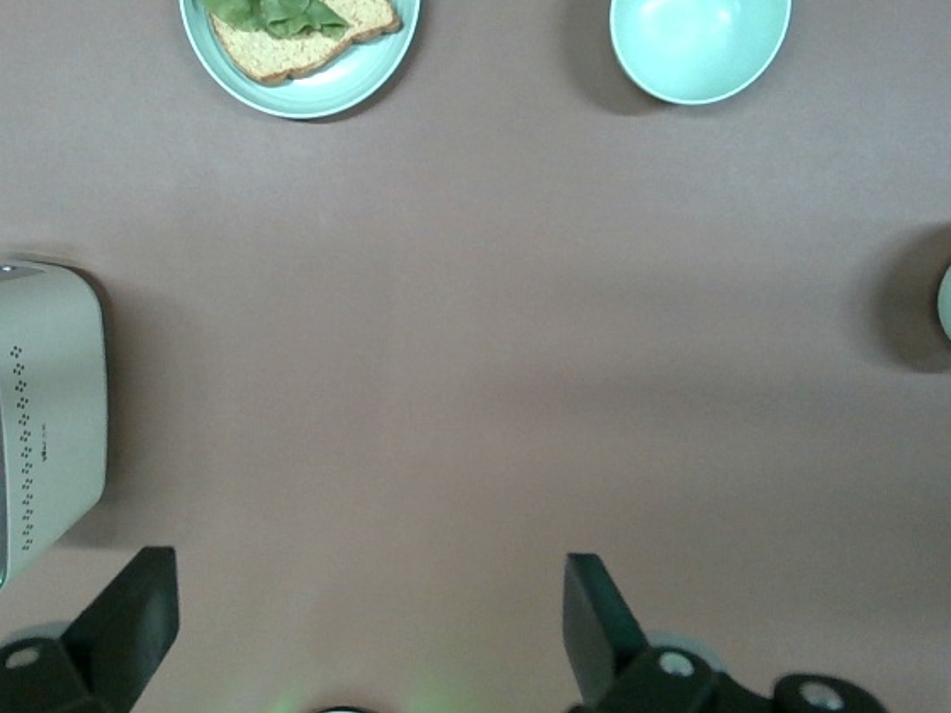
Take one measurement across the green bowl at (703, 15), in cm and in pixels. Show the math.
Physical span ≈ 13.3 cm
Opposite edges: (610, 15), (788, 15)
Span in pixels = 788 - 610 = 178 px
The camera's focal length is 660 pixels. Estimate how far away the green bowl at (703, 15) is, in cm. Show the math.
Distance = focal length * physical span / span in pixels = 660 * 13.3 / 178 = 49.3 cm
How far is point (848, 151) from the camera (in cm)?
56.4
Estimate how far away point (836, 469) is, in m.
0.625
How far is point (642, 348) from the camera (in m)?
0.609
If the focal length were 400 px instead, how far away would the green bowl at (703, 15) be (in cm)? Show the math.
Distance = focal length * physical span / span in pixels = 400 * 13.3 / 178 = 29.9 cm
